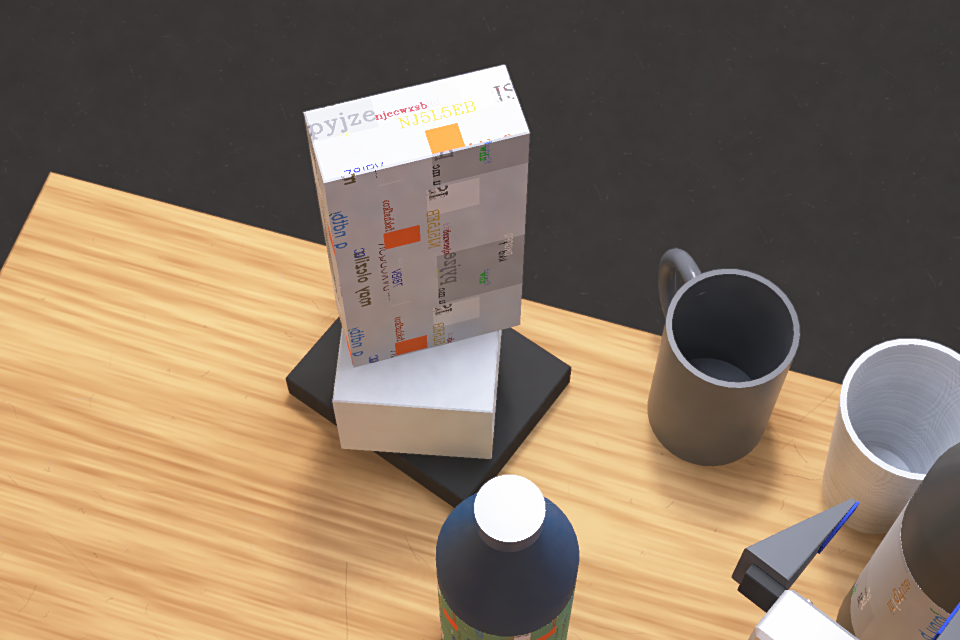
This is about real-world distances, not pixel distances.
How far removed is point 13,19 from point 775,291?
64.39 inches

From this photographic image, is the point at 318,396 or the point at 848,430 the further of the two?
the point at 318,396

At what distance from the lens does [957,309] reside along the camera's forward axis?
2008 millimetres

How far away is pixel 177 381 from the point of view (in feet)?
3.032

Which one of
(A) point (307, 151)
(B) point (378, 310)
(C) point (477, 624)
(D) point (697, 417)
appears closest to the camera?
(C) point (477, 624)

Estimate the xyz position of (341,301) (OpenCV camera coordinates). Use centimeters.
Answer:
(-6.7, -0.9, 78.1)

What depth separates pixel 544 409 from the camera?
2.974ft

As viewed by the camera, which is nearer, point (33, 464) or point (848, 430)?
point (848, 430)

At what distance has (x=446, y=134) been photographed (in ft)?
2.242

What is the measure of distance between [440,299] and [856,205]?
4.540 ft

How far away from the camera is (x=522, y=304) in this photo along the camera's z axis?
94.7 cm

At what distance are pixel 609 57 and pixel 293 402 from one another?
1.355 m

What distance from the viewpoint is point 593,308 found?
2008mm

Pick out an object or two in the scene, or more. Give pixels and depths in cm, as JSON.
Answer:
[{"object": "cup", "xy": [894, 425], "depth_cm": 87.9}, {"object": "box", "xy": [423, 212], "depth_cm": 71.7}]

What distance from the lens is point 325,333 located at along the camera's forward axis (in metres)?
0.914

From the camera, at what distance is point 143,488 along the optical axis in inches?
35.22

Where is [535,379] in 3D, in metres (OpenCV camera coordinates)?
(0.031, 0.033, 0.901)

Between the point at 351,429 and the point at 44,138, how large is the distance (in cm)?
139.4
